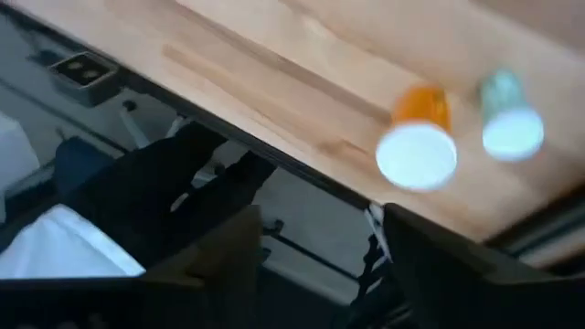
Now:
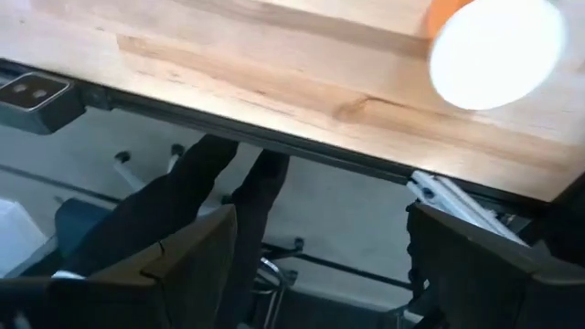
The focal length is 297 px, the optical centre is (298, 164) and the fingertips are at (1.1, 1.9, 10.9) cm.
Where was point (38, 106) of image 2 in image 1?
[89, 85]
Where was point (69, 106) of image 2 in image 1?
[111, 88]
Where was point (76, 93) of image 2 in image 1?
[118, 76]
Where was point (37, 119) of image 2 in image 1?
[87, 96]
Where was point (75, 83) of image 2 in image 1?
[117, 68]
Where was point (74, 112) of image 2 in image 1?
[113, 91]
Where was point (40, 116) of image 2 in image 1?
[89, 94]
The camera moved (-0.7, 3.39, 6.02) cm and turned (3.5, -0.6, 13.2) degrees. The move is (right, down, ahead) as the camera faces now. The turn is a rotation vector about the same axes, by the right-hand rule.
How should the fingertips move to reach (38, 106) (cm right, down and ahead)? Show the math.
Match in image 1: (89, 85)
Lens distortion: small
Corrected for the turn = (89, 85) rotated by (-3.5, 0.6, -13.2) degrees = (85, 153)
Parallax in x = 85 − 38 = 47 px
Pixels from centre = 85 − 298 = -213 px
Depth = (focal length × move right − pixels from centre × move ahead) / parallax = (297 × (-0.7) − (-213) × 6.02) / 47 = (-207.9 − (-1282.26)) / 47 = 1074.36 / 47 = 22.9 cm
Right of the camera ≈ -20.3 cm
Down from the camera ≈ -4.5 cm
From the fingertips = (right, down, depth) − fingertips = (-20.3, -4.5, 22.9) − (1.1, 1.9, 10.9) = (-21.4, -6.4, 12.0) cm
Between the fingers? no
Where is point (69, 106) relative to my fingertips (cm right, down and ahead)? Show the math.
Match in image 1: (111, 88)
Lens distortion: small
Corrected for the turn = (111, 88) rotated by (-3.5, 0.6, -13.2) degrees = (107, 151)
Parallax in y = 151 − 106 = 45 px
Pixels from centre = 151 − 164 = -13 px
Depth = (focal length × move down − pixels from centre × move ahead) / parallax = (297 × 3.39 − (-13) × 6.02) / 45 = (1006.83 − (-78.26)) / 45 = 1085.09 / 45 = 24.1 cm
Right of the camera ≈ -18.9 cm
Down from the camera ≈ -4.8 cm
From the fingertips = (right, down, depth) − fingertips = (-18.9, -4.8, 24.1) − (1.1, 1.9, 10.9) = (-20.0, -6.7, 13.2) cm
Between the fingers? no
